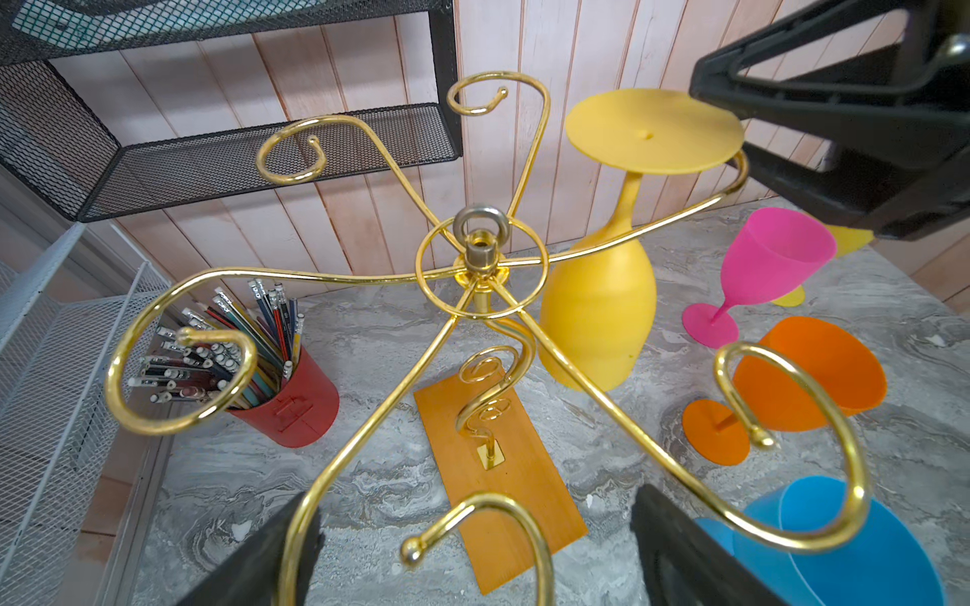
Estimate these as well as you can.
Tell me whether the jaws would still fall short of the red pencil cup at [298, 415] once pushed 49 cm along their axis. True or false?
false
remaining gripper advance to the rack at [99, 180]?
I'd say 26.6 cm.
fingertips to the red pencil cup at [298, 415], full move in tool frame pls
The fingertips will meet the red pencil cup at [298, 415] after a gripper-frame move of 19.2 cm to the left, 17.6 cm down and 23.1 cm forward.
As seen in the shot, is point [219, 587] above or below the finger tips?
In the shot, point [219, 587] is below the finger tips.
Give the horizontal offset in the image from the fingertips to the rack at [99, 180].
Roughly 33.3 cm to the left for the rack at [99, 180].
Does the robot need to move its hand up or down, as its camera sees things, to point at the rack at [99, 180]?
Up, as the camera sees it.
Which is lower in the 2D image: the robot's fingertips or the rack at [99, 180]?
In the 2D image, the robot's fingertips appear lower than the rack at [99, 180].
